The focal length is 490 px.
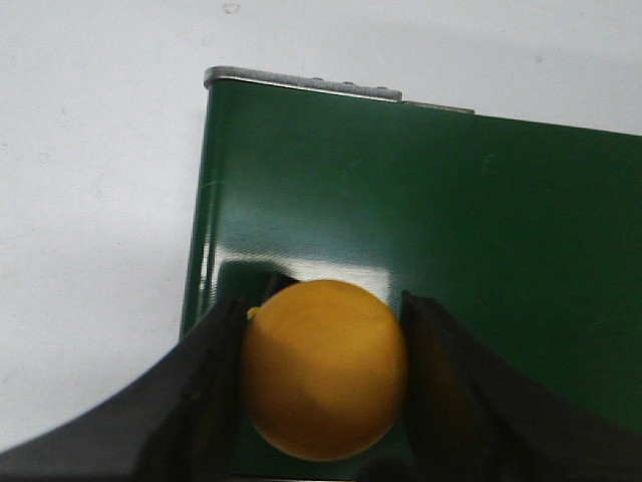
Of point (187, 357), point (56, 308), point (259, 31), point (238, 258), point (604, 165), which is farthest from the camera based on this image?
point (259, 31)

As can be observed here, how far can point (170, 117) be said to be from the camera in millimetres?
263

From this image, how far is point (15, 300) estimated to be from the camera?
244mm

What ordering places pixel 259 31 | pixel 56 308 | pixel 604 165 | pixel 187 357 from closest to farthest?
pixel 187 357, pixel 604 165, pixel 56 308, pixel 259 31

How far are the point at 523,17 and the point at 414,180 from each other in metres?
0.163

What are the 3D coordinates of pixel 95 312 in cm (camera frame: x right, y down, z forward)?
(-11.3, 4.7, 24.7)

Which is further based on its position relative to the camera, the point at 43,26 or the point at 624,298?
the point at 43,26

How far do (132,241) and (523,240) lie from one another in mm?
187

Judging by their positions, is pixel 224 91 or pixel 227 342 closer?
pixel 227 342

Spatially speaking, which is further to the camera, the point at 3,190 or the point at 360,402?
the point at 3,190

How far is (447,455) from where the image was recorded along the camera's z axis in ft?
0.290

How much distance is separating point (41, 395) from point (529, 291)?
0.758ft

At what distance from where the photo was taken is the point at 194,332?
0.100m

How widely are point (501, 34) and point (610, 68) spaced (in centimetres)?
7.1

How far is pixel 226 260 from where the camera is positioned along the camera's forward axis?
191mm

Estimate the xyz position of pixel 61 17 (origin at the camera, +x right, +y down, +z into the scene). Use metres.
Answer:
(-0.138, -0.106, 0.263)

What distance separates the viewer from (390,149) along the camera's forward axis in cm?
20.4

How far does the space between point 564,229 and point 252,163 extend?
0.134m

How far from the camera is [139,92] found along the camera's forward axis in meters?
0.263

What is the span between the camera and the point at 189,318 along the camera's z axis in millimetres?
189

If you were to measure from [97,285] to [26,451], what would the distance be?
0.664 feet

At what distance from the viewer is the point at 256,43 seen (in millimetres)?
275

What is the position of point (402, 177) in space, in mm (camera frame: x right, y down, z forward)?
(34, -17, 204)
